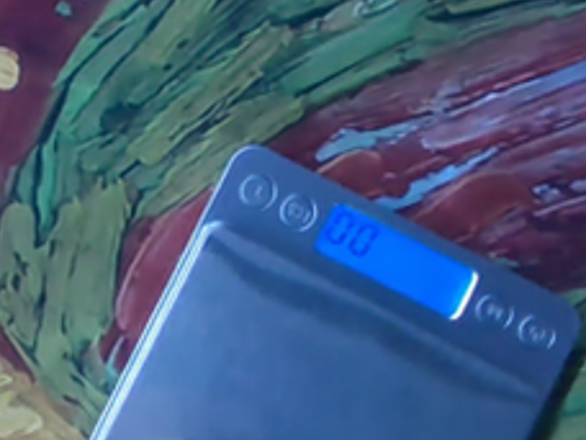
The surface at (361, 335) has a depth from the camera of 321mm.
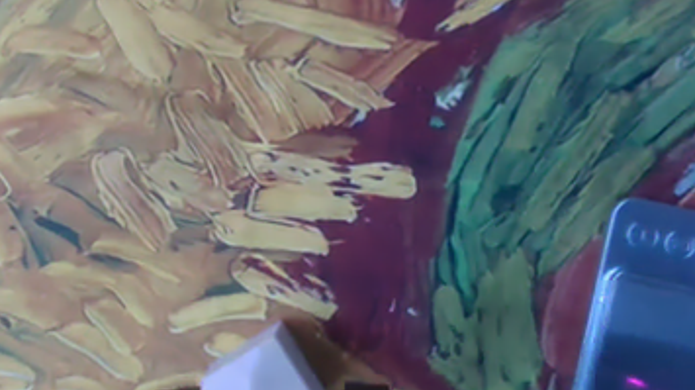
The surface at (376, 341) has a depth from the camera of 315mm.
